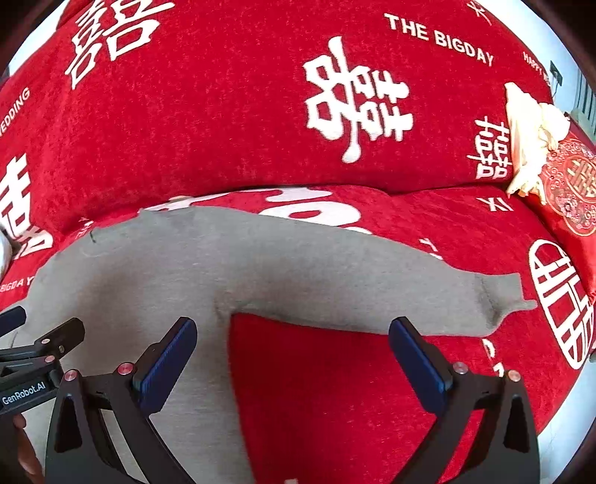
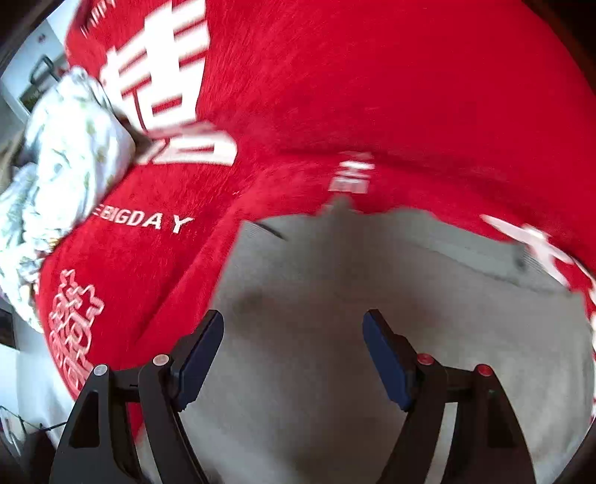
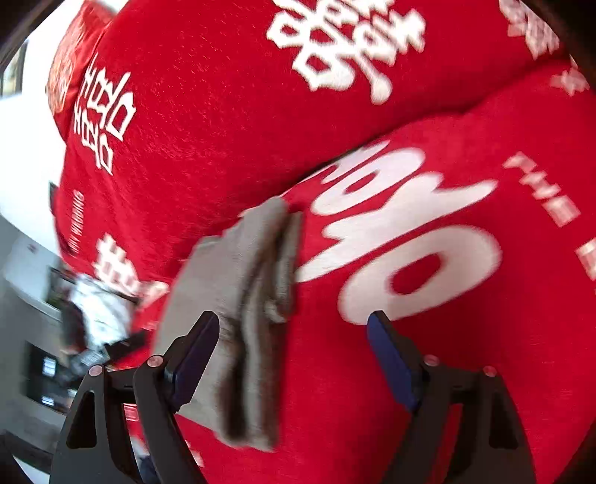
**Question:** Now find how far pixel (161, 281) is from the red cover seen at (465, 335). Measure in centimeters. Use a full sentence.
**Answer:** Between the red cover seen at (465, 335) and pixel (161, 281), the distance is 75.1 centimetres.

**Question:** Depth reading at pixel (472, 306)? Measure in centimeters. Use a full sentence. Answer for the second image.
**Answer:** Looking through the camera, pixel (472, 306) is about 13.3 centimetres away.

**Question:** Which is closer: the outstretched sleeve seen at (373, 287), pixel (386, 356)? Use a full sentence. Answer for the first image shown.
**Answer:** The outstretched sleeve seen at (373, 287) and pixel (386, 356) differ in depth, and the closer of them is pixel (386, 356).

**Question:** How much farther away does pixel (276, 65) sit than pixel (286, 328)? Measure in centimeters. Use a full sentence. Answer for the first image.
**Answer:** Along the viewing axis, pixel (276, 65) lies beyond pixel (286, 328) by 4.8 centimetres.

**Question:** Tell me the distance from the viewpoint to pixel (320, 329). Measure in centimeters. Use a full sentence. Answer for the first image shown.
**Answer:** The camera is separated from pixel (320, 329) by 18.6 centimetres.

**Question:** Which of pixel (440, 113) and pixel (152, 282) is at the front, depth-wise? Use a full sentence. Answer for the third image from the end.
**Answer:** Of pixel (440, 113) and pixel (152, 282), nearest the camera position is pixel (152, 282).

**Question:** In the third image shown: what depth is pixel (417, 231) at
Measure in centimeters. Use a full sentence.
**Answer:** The estimated depth of pixel (417, 231) from the camera is 15.7 centimetres.

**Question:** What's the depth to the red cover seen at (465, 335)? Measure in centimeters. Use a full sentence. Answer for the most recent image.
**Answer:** In camera coordinates, the red cover seen at (465, 335) has a depth of 9.7 centimetres.

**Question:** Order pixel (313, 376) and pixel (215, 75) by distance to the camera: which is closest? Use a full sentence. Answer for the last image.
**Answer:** Depth-wise, of pixel (313, 376) and pixel (215, 75), the nearer is pixel (313, 376).

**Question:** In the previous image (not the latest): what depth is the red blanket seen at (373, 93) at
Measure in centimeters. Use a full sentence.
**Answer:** From the lens, the red blanket seen at (373, 93) is about 13.2 centimetres away.

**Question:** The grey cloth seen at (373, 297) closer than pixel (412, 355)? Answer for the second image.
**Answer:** no

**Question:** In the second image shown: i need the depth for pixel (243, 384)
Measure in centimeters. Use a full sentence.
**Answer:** In camera coordinates, pixel (243, 384) has a depth of 13.6 centimetres.

